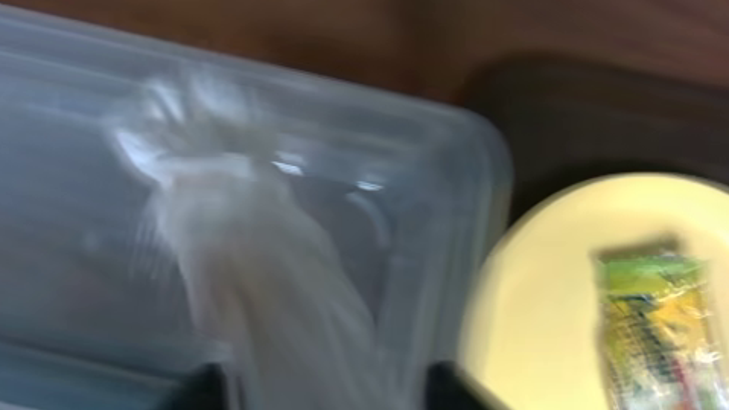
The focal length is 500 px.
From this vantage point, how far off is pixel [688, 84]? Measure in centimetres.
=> Looks like 27.1 cm.
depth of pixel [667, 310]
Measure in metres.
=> I'd say 0.250 m.
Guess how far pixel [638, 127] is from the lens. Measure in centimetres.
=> It's 26.3 cm away.
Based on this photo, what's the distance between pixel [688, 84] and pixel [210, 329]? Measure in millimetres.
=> About 272 mm, straight-line.
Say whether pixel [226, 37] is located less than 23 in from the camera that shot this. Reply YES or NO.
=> YES
